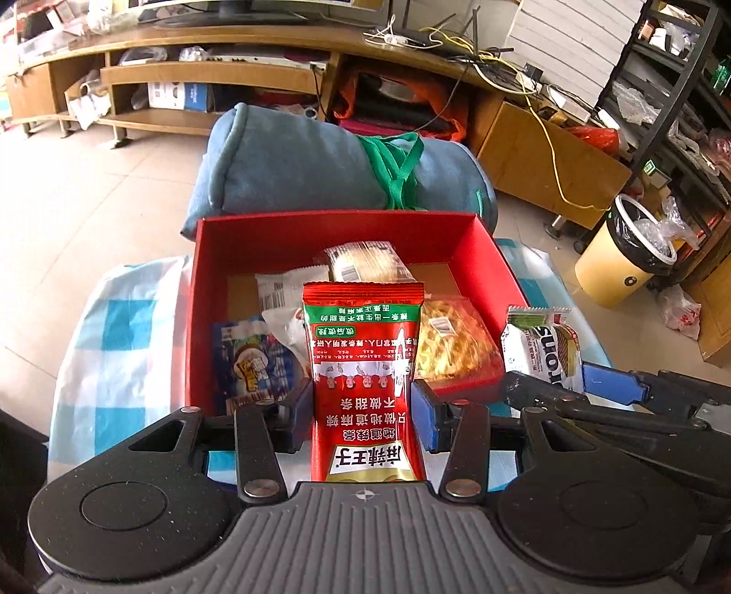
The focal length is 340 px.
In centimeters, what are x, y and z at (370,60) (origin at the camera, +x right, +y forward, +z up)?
(1.4, 70.1, 62.8)

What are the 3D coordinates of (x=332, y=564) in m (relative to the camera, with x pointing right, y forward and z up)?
(-0.005, 0.042, -0.039)

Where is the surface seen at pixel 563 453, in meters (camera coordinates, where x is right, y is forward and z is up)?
(0.047, 0.065, -0.034)

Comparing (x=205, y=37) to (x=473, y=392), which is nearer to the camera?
(x=473, y=392)

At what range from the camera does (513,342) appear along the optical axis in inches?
6.68

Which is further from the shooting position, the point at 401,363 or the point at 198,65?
the point at 198,65

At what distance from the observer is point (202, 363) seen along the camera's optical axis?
0.23m

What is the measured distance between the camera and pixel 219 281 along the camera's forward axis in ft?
1.02

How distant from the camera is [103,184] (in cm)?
73.4

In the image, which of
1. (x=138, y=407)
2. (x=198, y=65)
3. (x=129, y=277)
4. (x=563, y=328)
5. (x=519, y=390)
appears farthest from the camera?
(x=198, y=65)

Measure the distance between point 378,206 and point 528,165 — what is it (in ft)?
1.99

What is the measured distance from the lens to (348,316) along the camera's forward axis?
16.1 cm

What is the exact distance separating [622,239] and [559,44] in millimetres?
667

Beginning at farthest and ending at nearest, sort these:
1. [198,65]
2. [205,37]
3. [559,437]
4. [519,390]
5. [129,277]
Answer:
[198,65]
[205,37]
[129,277]
[519,390]
[559,437]

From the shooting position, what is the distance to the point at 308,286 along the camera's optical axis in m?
0.17

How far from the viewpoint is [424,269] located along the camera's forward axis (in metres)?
0.38

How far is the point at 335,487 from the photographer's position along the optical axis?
0.06 m

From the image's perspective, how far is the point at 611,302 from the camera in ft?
2.80

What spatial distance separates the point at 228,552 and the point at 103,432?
0.914 ft

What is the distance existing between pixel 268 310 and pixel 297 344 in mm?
38

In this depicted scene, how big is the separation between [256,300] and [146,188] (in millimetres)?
730

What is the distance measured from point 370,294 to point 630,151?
1143 millimetres

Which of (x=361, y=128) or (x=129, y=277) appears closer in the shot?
(x=129, y=277)
